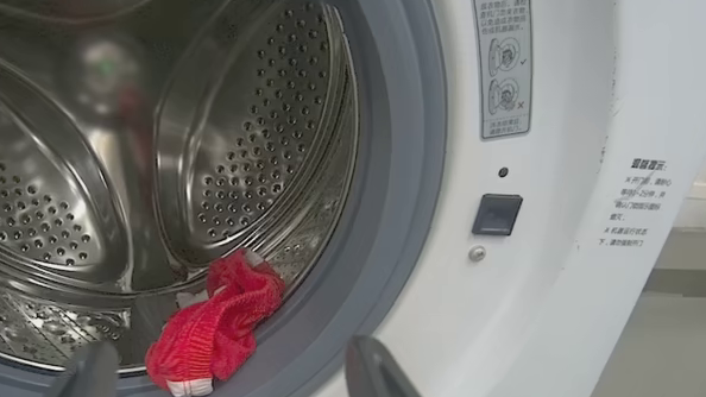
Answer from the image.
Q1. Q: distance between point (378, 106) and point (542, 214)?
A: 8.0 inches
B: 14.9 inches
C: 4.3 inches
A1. C

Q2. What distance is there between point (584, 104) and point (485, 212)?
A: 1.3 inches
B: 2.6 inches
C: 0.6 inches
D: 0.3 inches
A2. B

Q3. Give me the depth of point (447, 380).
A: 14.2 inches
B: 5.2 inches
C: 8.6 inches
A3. A

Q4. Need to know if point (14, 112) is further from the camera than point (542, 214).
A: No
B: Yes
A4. B

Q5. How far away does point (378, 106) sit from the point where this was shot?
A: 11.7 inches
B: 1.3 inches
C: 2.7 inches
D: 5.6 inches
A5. A

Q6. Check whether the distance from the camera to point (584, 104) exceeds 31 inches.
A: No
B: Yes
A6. A

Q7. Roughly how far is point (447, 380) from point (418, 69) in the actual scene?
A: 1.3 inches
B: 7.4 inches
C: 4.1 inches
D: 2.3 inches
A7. B

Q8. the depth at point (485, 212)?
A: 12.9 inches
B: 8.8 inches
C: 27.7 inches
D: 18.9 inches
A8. A

